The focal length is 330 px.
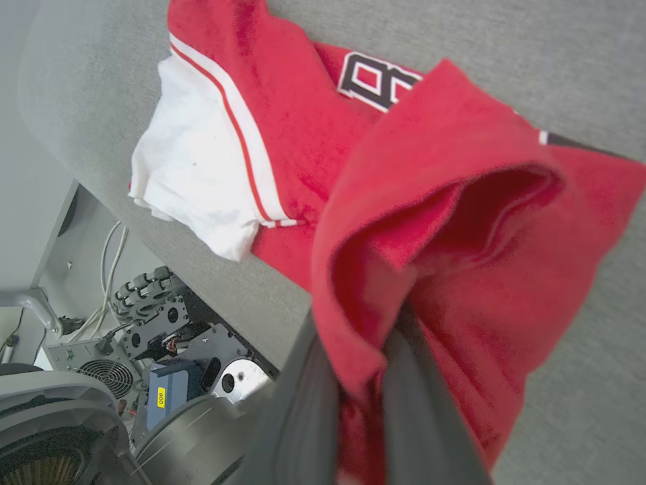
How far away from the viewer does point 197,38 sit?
8.62 inches

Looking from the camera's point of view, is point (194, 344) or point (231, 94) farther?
point (194, 344)

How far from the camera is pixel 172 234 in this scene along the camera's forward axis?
265mm

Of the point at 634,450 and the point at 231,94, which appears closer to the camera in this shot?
the point at 634,450

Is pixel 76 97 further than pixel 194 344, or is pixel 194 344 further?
pixel 194 344

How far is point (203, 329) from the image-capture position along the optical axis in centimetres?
59.0

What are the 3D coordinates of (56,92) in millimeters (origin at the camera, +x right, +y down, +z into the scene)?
(-291, -164, 373)

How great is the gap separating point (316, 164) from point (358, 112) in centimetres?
3.5

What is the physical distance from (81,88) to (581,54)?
419 mm

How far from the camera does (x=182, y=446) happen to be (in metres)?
0.354

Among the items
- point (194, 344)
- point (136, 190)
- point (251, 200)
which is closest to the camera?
point (251, 200)

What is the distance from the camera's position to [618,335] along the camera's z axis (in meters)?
0.119

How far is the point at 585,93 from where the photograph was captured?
125mm

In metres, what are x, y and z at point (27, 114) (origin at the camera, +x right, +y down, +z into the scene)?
(-0.364, -0.158, 0.420)

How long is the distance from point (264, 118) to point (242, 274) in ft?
0.334

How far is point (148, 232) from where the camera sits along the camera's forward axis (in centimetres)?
28.3

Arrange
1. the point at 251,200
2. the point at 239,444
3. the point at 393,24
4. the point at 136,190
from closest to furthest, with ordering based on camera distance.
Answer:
the point at 393,24
the point at 251,200
the point at 136,190
the point at 239,444

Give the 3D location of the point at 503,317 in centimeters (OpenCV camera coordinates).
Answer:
(7.4, 3.1, 12.8)

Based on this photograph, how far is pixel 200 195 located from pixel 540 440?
235 mm

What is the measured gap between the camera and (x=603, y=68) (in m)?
0.122

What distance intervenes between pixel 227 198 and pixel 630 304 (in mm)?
215

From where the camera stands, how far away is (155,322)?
23.15 inches
